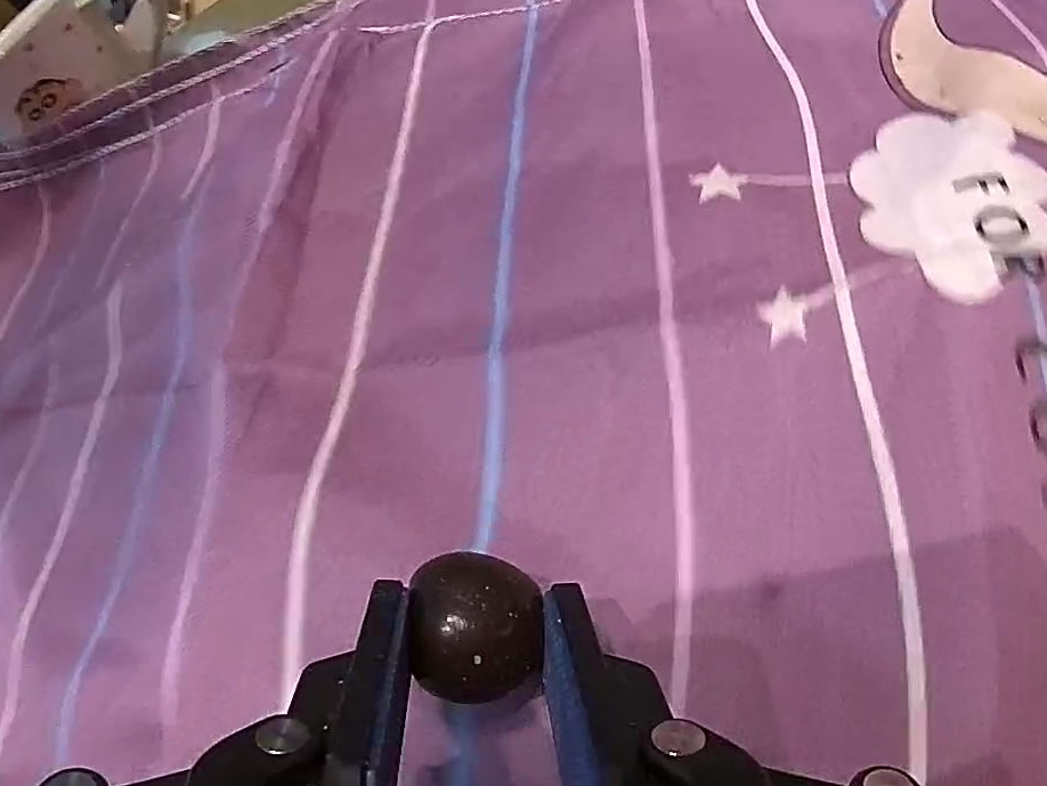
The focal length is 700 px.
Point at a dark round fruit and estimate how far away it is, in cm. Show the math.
Position in the image: (476, 608)
Edges: (475, 552), (475, 703)
Span in pixels = 703 - 552 = 151 px
Real span: about 2.7 cm
Distance = focal length * real span / span in pixels = 700 * 2.7 / 151 = 12.5 cm
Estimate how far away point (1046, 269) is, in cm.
11.2
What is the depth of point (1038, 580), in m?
0.095
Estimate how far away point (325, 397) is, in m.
0.187
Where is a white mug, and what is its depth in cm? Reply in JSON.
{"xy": [64, 51], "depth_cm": 28.3}
